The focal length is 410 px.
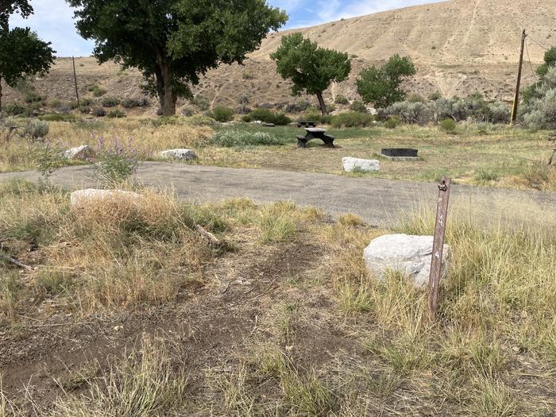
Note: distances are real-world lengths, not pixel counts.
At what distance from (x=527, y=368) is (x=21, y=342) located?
320cm

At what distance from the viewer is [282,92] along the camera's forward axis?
56.2 metres

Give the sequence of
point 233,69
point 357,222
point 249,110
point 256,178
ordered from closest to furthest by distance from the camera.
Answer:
point 357,222 → point 256,178 → point 249,110 → point 233,69

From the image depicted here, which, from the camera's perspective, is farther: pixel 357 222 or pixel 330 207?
pixel 330 207

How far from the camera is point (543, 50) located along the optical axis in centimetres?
7075

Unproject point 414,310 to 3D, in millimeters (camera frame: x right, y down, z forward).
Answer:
(970, 730, 2939)

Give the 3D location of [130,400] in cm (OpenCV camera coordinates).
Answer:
(-73, 96, 206)

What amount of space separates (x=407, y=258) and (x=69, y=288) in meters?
2.80

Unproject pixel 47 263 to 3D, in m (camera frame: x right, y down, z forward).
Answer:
(-2.18, 0.52, 3.90)

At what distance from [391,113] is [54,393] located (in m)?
32.8

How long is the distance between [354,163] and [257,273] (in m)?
7.46

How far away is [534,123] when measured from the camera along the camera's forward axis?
71.1 feet

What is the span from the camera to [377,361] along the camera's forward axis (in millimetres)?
2523

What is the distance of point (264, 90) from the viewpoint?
187 ft

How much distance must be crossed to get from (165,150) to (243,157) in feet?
8.20

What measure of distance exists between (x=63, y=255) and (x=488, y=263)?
3.85 meters

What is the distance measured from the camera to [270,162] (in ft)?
41.9

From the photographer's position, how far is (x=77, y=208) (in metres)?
4.62

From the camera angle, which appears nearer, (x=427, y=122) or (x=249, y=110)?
(x=427, y=122)

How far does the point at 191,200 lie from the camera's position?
632 centimetres

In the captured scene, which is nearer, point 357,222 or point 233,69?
point 357,222

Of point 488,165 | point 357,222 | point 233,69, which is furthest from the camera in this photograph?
point 233,69

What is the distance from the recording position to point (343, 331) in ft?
9.41
